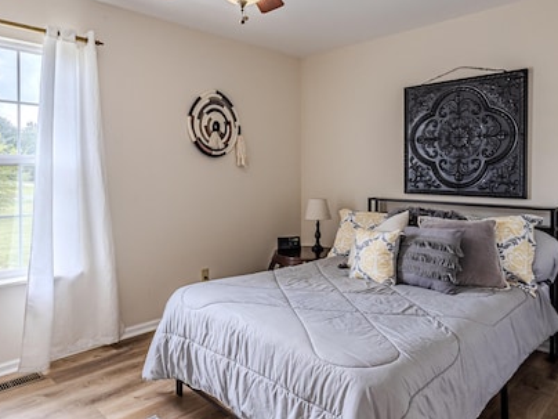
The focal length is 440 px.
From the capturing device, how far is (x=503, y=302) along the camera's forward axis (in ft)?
7.59

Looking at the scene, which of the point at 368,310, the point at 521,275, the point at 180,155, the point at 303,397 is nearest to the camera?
the point at 303,397

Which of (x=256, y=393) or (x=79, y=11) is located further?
(x=79, y=11)

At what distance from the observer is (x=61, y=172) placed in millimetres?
2747

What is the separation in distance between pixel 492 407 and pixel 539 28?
2.38 m

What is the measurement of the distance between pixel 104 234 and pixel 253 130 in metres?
1.66

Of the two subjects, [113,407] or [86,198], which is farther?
[86,198]

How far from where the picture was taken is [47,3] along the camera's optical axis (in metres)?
2.66

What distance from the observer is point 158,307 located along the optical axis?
11.3ft

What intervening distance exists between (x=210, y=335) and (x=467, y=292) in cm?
139

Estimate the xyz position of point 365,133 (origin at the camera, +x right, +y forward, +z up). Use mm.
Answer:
(770, 3892, 685)

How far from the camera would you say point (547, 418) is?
2.28 m

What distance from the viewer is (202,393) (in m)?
2.33

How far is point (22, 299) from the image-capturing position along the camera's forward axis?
8.98ft

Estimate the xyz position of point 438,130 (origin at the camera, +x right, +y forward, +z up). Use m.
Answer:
(1.23, 3.37, 0.61)

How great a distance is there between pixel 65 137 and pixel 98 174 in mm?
315

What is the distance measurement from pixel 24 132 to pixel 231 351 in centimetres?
196

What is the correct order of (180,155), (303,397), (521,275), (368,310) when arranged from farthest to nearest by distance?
1. (180,155)
2. (521,275)
3. (368,310)
4. (303,397)

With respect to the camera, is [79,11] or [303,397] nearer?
[303,397]

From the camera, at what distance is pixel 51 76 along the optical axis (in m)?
2.64

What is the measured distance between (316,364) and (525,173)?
7.26ft

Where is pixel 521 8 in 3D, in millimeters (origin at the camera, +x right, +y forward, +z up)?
(1657, 2956, 1374)

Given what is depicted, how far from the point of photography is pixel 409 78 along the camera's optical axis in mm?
3558
